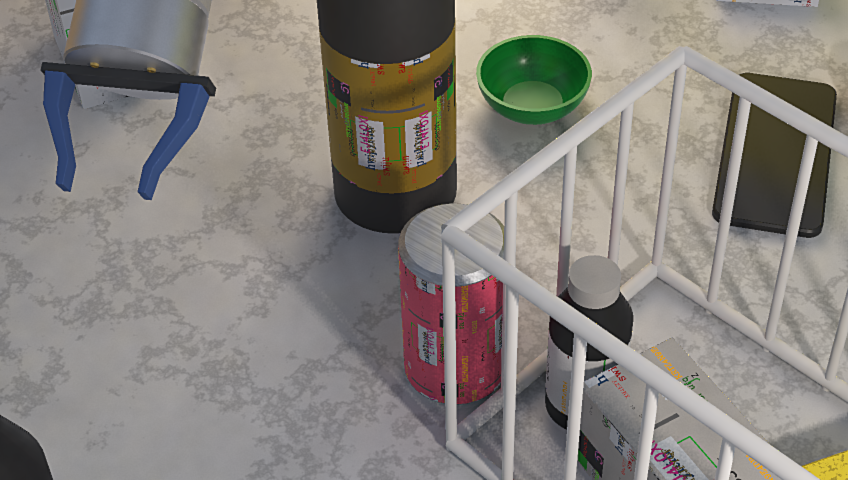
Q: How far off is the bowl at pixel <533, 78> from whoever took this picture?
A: It's roughly 120.6 cm from the lens.
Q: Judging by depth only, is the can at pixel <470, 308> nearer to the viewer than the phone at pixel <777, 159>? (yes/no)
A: Yes
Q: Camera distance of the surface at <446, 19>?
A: The depth is 99.5 cm.
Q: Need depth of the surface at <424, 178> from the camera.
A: That's 107.4 cm.
